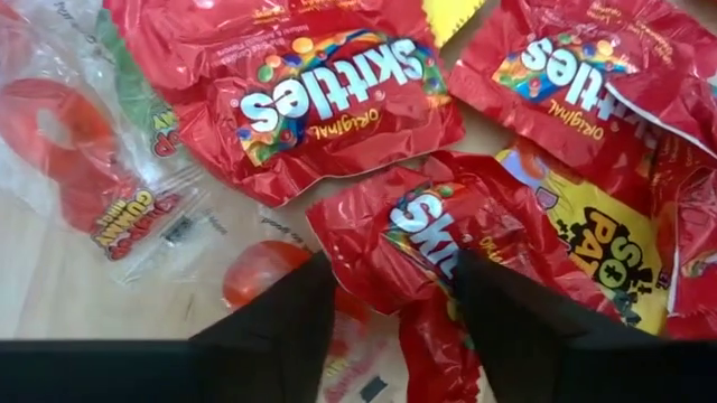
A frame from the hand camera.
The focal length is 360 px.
[request] how far is the hand from the red candy packet @ (299, 83) at the finger tips
Reply in plain English.
[reply] Right now, the red candy packet @ (299, 83) is 5.9 cm from the gripper tips.
[request] How much reach is still needed along the approach axis to get level with the yellow packet @ (606, 233)? Reply in plain English.
[reply] Along the tool axis, the yellow packet @ (606, 233) sits beyond the tool tip by 0.6 cm.
[request] Left or right: which way must the jaws travel to line up with the yellow packet @ (606, 233)? Reply in plain English.
[reply] Horizontally, the yellow packet @ (606, 233) is offset from the gripper to the right.
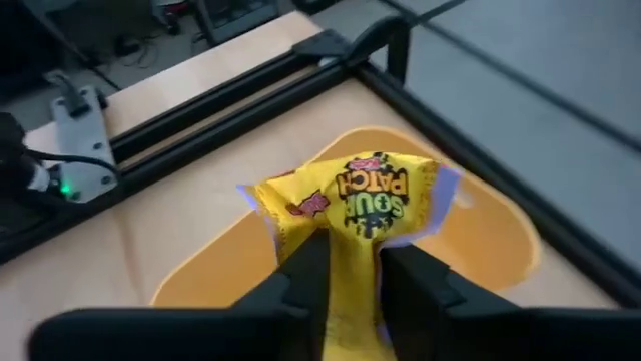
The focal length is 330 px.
[request] how far is the hand from the yellow packet @ (375, 196) at the finger tips
Reply in plain English.
[reply] Right now, the yellow packet @ (375, 196) is 2.8 cm from the gripper tips.
